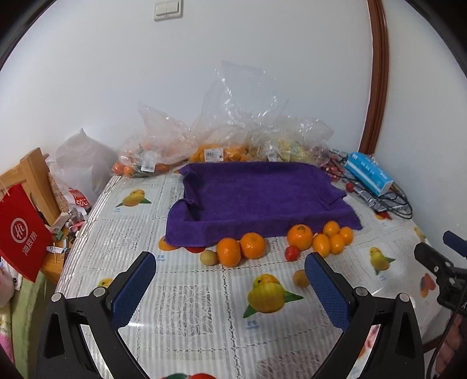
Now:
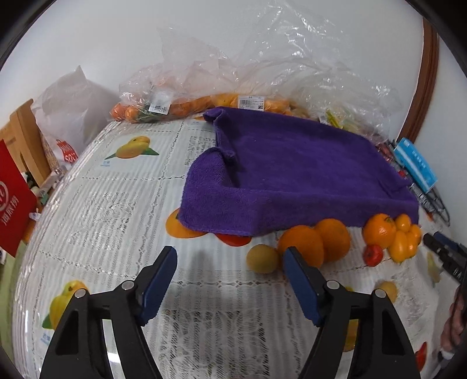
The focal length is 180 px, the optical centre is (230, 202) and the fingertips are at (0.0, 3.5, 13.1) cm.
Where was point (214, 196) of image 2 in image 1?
[181, 227]
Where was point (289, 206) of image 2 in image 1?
[224, 228]
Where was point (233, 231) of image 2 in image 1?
[194, 244]
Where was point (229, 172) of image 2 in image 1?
[191, 212]
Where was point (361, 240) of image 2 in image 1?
[286, 244]
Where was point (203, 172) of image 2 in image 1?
[175, 214]
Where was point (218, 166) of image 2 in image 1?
[183, 210]
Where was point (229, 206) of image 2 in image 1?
[190, 232]
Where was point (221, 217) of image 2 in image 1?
[187, 238]
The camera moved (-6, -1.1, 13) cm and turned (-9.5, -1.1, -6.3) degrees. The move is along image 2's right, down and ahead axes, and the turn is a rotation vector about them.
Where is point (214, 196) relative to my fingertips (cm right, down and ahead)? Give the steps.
Match in image 1: (181, 227)
Lens distortion: too large to triangulate
Depth: about 14.7 cm
Right of the camera = (x - centre x) * depth / focal length = (214 - 230) * 14.7 / 180 = -1.3 cm
Down from the camera = (y - centre y) * depth / focal length = (196 - 202) * 14.7 / 180 = -0.5 cm
Offset = (right, down, depth) - fingertips = (-1.3, -0.5, 14.7) - (0.0, 3.5, 13.1) = (-1.3, -4.0, 1.6) cm
Would the fingertips close on that exact spot? no
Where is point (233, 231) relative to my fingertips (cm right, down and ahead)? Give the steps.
Match in image 1: (194, 244)
Lens distortion: too large to triangulate
Depth: about 15.9 cm
Right of the camera = (x - centre x) * depth / focal length = (233 - 230) * 15.9 / 180 = 0.3 cm
Down from the camera = (y - centre y) * depth / focal length = (231 - 202) * 15.9 / 180 = 2.6 cm
Offset = (right, down, depth) - fingertips = (0.3, 2.6, 15.9) - (0.0, 3.5, 13.1) = (0.3, -0.9, 2.8) cm
Would the fingertips close on that exact spot? no
